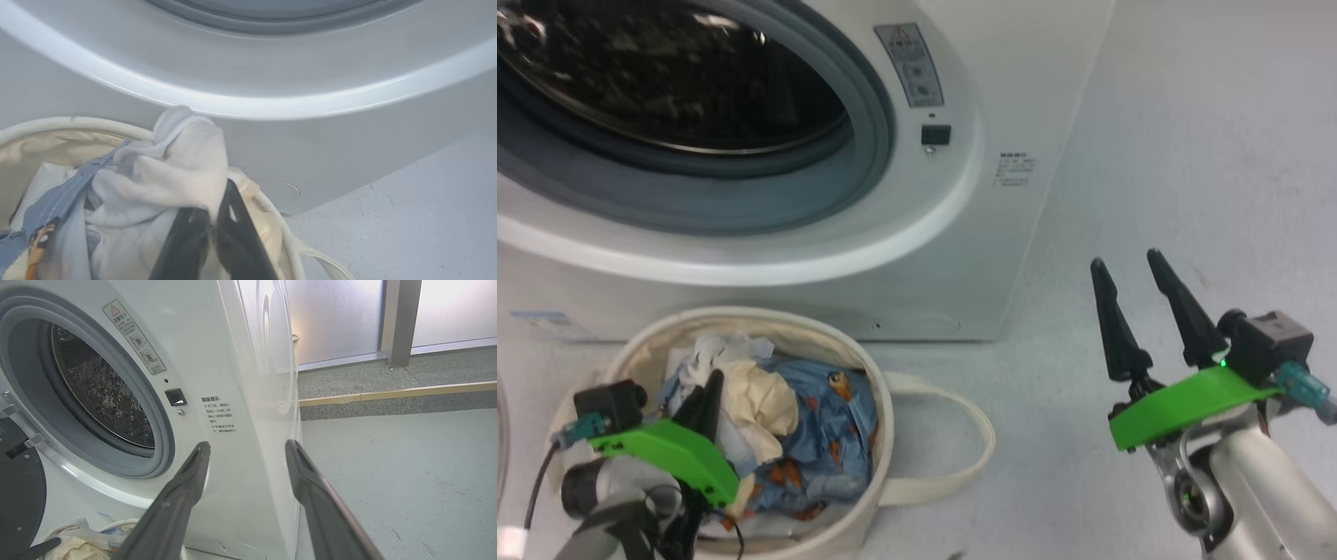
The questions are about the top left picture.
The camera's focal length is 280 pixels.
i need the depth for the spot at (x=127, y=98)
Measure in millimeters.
approx. 264 mm

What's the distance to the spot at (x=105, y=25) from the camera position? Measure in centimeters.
approx. 21.9 cm

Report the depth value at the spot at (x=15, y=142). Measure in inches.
approx. 9.1 in

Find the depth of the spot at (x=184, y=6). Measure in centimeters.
approx. 22.1 cm

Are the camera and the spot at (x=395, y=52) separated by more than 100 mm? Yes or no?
yes

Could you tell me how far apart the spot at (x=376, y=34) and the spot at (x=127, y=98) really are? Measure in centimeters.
approx. 21.9 cm

